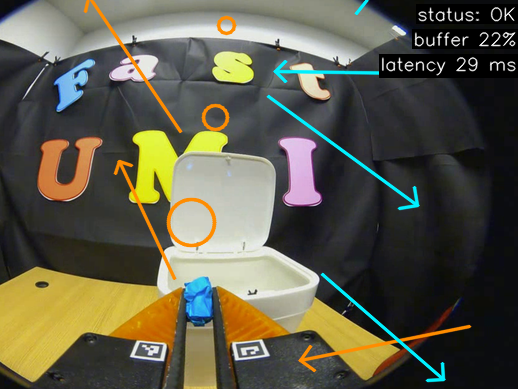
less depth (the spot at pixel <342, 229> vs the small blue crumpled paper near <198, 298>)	The small blue crumpled paper near <198, 298>.
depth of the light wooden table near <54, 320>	0.170 metres.
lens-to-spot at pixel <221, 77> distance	0.681 metres.
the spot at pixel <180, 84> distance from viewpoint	0.636 metres.
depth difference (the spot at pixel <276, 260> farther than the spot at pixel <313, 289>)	0.120 metres.
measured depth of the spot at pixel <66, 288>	0.311 metres.
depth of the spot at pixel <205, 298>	0.116 metres.
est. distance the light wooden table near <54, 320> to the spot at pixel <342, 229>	1.011 metres.
